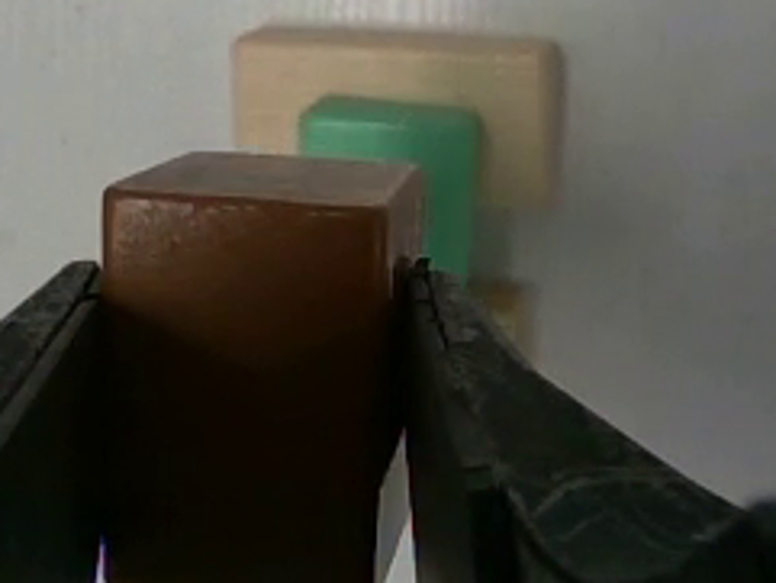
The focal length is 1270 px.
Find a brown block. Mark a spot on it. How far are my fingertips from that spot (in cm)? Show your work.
Where the fingertips would meet: at (261, 299), depth ≈ 14.9 cm
Brown block: at (249, 265), depth ≈ 13.0 cm
Forward = object depth − fingertip depth = 13.0 − 14.9 = -1.9 cm
Right of the fingertips ≈ -0.1 cm
Down from the fingertips ≈ -0.6 cm
Distance = √(forward² + right² + down²) = √((-1.9)² + (-0.1)² + (-0.6)²) = 2.0 cm
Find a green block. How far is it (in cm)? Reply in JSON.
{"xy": [429, 136], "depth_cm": 22.4}
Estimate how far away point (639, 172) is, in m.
0.24
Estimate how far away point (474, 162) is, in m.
0.23
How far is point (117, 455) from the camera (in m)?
0.14
